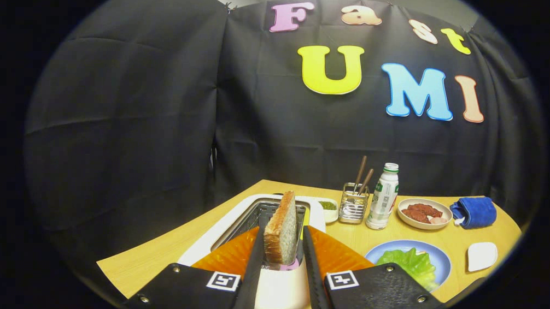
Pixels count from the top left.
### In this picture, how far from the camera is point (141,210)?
60.9 cm

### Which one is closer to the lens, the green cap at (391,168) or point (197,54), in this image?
the green cap at (391,168)

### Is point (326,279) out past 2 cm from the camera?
yes

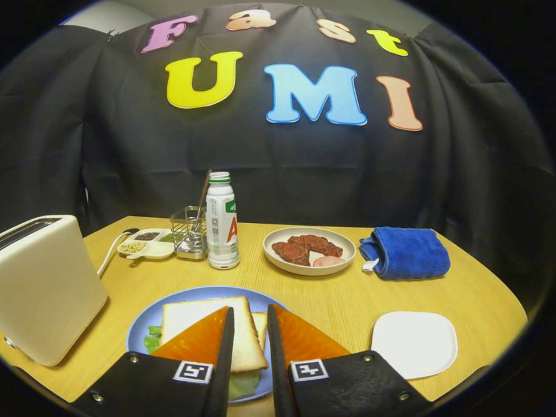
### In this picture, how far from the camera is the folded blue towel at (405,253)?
36.0 cm

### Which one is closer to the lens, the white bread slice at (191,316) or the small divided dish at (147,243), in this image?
the white bread slice

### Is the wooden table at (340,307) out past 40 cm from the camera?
no

